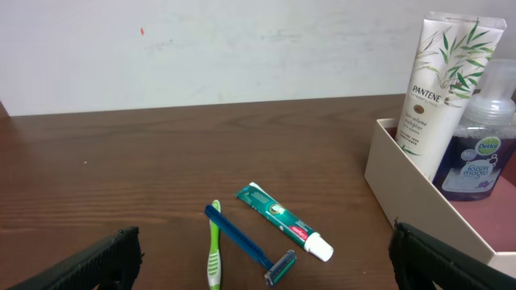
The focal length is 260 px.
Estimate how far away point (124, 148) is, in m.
0.466
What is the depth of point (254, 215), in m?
0.322
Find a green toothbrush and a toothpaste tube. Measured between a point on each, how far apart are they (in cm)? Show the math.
Green toothbrush: pixel (214, 258), depth ≈ 25.4 cm
Toothpaste tube: pixel (253, 196), depth ≈ 32.9 cm
Offset in the image plane ≈ 6.0 cm
Depth offset = 32.9 - 25.4 = 7.5 cm
Total distance = √(offset in the image plane² + depth offset²) = √(6.0² + 7.5²) = 9.6 cm
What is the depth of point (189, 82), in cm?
58.2
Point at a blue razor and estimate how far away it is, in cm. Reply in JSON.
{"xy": [276, 269], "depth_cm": 24.7}
